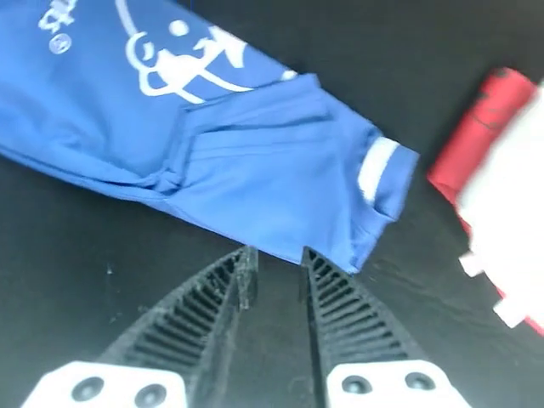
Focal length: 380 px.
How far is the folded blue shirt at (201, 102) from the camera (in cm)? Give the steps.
Actual size ≈ 13.8 cm
Edge pixels: (163, 211), (227, 32)
Apparent size = sqrt((227 - 163)^2 + (211 - 32)^2) = 190 px
Distance from the camera = focal length * actual size / apparent size = 380 * 13.8 / 190 = 27.6 cm
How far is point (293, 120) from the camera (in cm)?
28.8
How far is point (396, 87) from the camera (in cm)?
29.2
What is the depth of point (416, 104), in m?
0.294
